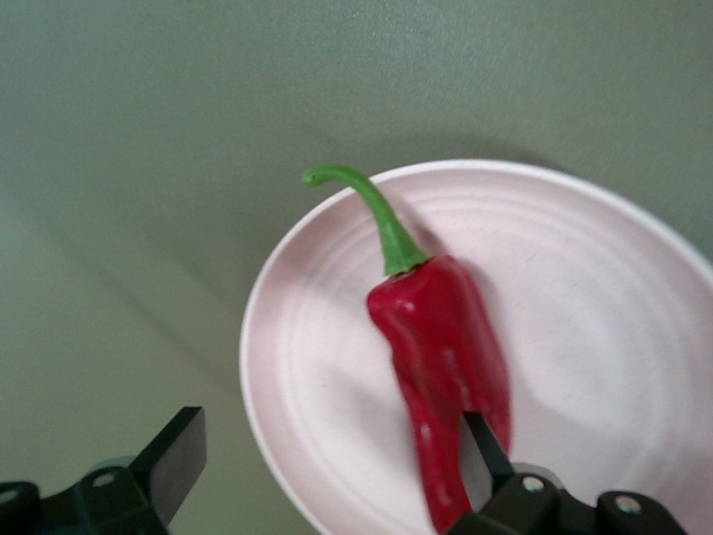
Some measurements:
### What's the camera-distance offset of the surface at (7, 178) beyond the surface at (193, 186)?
5.0 centimetres

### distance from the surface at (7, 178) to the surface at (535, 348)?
32.2 centimetres

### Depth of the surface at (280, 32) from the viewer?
18.4 centimetres

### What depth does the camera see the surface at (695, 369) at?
14.7 centimetres

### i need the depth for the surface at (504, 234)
16.4 centimetres

